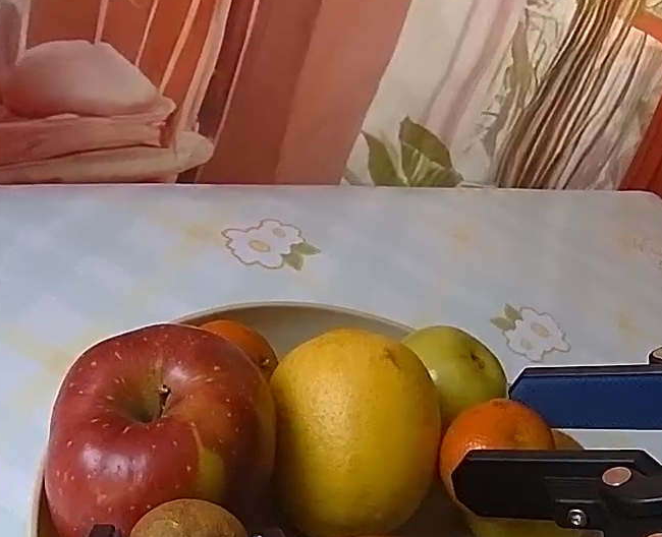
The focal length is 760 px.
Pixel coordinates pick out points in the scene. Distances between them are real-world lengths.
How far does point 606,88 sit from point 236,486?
1.758 feet

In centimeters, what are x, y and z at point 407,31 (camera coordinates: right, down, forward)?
(5.6, -16.1, 50.1)

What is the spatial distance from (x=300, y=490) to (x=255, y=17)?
0.32 metres

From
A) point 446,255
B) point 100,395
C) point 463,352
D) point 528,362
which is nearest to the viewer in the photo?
point 100,395

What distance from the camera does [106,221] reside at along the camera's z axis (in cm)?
33.4

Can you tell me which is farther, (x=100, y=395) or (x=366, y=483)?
(x=366, y=483)

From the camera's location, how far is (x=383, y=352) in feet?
0.71

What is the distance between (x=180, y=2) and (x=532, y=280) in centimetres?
24.8

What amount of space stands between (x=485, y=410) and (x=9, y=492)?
0.476 ft

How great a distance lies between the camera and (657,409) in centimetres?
20.5

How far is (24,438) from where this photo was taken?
0.743ft

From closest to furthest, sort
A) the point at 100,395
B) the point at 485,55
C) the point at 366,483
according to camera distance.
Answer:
the point at 100,395 < the point at 366,483 < the point at 485,55

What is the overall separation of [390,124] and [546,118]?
0.15 meters

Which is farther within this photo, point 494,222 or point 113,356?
point 494,222

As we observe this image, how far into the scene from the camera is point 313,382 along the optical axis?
0.690 ft

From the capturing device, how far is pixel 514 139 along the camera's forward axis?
24.01 inches

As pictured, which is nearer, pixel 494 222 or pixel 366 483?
pixel 366 483

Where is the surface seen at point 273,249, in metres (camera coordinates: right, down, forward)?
(-0.027, -0.009, 0.356)

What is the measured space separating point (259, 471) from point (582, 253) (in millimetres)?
334

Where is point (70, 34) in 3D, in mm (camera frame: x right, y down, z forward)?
(-138, -133, 391)

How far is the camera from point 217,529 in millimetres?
146

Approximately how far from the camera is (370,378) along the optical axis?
21.0cm

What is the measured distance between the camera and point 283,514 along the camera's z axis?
0.21m
